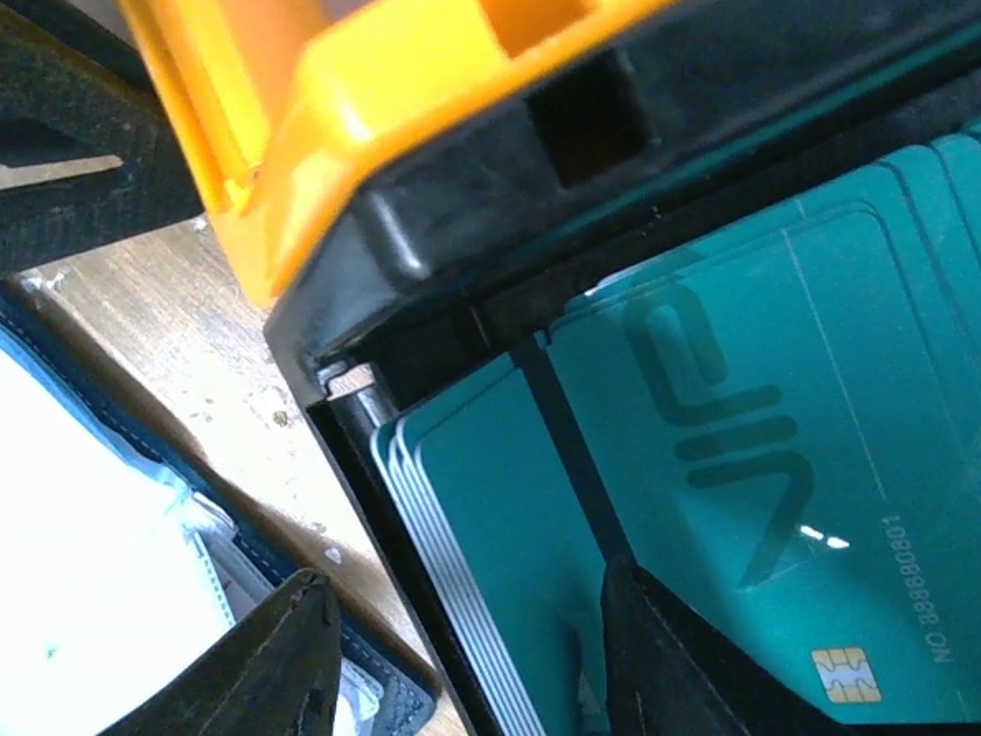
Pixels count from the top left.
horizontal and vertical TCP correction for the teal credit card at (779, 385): right 4.8 centimeters, then up 2.7 centimeters
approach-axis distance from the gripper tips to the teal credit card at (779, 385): 1.9 centimeters
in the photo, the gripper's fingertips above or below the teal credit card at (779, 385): below
